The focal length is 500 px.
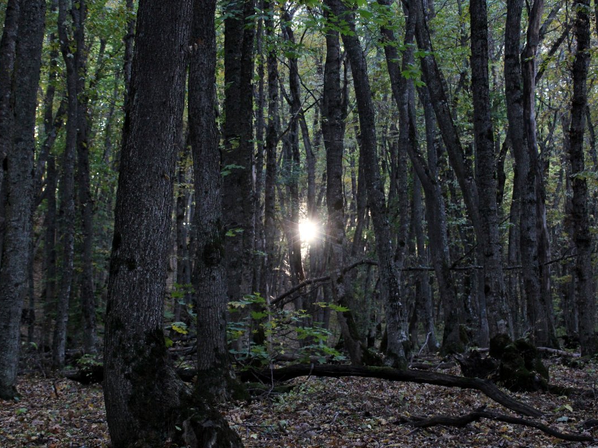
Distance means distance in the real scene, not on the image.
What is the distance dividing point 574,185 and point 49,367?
555 inches

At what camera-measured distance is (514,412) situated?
6.81 meters

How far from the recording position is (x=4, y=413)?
7807 mm

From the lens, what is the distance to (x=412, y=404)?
7.90 meters

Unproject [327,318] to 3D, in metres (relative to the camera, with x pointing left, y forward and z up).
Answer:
(-1.06, 18.32, -3.49)

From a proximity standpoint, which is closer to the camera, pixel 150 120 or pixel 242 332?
pixel 150 120

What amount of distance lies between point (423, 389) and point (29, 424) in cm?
655

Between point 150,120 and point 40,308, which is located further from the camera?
point 40,308

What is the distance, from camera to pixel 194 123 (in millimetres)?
6995

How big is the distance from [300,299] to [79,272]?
9.85m

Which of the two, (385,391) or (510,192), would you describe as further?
(510,192)

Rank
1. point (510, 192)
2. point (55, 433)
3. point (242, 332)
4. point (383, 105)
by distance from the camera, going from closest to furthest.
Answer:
1. point (55, 433)
2. point (242, 332)
3. point (383, 105)
4. point (510, 192)

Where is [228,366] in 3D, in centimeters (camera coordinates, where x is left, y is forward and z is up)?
(102, 723, -208)

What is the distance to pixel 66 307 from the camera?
12.8 metres

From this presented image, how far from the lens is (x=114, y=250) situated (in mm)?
4414

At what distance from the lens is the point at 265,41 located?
11.4 metres

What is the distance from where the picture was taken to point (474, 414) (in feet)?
21.0

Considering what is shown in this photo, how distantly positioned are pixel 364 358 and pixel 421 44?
860 centimetres

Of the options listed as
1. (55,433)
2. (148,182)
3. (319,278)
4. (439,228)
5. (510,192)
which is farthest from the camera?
(510,192)

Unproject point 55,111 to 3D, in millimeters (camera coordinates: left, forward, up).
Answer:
(14223, 29124, 6604)

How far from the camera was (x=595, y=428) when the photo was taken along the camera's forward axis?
6.02 metres

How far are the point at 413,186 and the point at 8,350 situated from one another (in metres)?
15.5

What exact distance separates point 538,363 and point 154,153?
773 cm
